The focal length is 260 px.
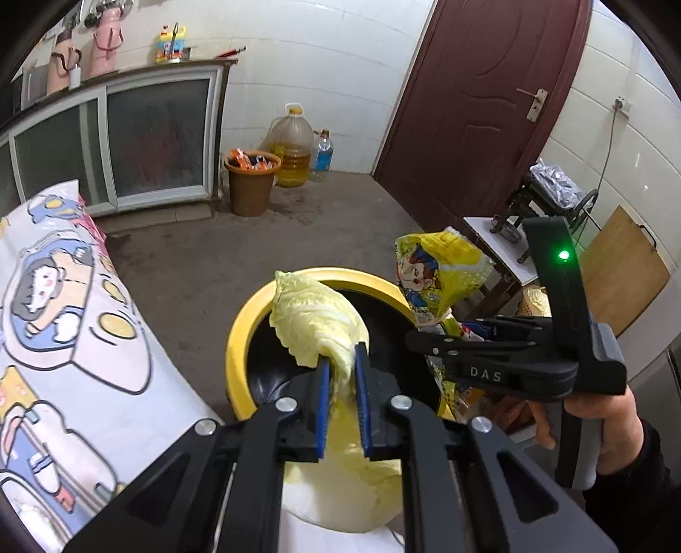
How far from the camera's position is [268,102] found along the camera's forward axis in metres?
1.226

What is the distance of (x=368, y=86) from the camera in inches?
52.95

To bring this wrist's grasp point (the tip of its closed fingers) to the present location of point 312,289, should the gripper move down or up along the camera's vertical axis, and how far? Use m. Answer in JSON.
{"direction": "up", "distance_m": 0.035}

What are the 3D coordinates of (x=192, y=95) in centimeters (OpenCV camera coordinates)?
(-55.4, -72.5, 65.3)

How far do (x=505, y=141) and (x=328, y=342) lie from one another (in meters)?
1.333

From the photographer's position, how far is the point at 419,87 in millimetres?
1273

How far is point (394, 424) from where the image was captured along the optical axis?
0.073 metres

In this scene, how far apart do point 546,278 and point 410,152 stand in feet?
5.582

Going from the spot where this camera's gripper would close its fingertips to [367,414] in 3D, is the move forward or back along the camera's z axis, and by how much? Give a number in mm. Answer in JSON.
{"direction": "back", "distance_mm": 53}

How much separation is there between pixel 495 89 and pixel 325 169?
46.43 inches

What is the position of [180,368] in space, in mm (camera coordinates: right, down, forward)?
(-477, 235, 648)

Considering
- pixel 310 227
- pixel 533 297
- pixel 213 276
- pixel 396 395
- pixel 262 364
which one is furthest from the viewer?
pixel 310 227

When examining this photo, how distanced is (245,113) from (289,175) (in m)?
0.493

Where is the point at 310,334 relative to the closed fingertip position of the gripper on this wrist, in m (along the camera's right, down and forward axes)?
(-0.015, -0.012, 0.002)

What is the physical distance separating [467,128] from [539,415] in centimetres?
144.7

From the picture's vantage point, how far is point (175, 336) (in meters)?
0.709

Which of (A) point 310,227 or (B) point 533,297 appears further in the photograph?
(A) point 310,227

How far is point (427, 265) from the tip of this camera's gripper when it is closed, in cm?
10.1

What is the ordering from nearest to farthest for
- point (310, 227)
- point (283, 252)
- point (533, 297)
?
point (533, 297) → point (283, 252) → point (310, 227)

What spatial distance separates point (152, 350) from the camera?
8.62 inches

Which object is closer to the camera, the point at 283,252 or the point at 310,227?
the point at 283,252

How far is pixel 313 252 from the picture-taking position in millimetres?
1131

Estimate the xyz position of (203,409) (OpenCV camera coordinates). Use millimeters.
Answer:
(-123, 108, 193)

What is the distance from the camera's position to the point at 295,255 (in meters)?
1.088

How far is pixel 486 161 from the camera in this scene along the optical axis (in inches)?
41.25

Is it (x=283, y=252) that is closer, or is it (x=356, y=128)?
(x=283, y=252)

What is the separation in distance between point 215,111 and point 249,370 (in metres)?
0.972
